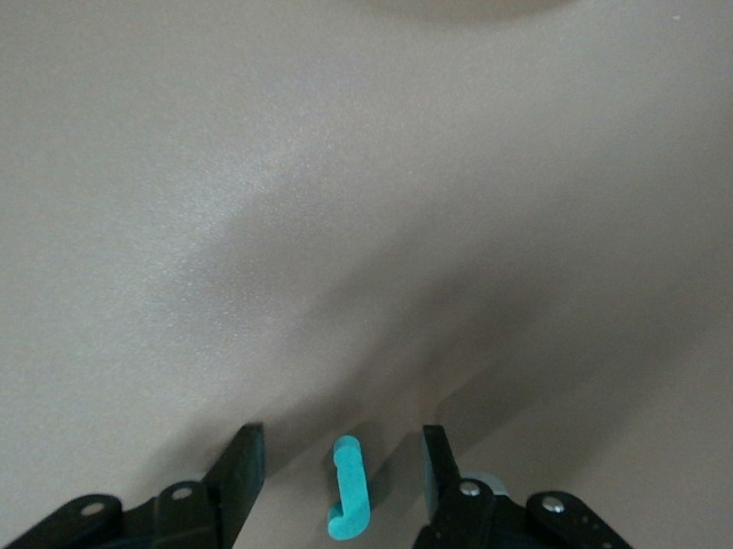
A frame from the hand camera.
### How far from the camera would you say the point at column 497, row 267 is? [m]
approx. 0.16 m

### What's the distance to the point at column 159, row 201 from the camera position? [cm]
approx. 15 cm

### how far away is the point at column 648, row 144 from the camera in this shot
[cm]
approx. 16 cm

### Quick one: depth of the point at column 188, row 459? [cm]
approx. 15 cm

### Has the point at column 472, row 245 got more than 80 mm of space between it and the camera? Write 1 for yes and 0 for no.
1

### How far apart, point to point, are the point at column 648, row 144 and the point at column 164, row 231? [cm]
approx. 17 cm

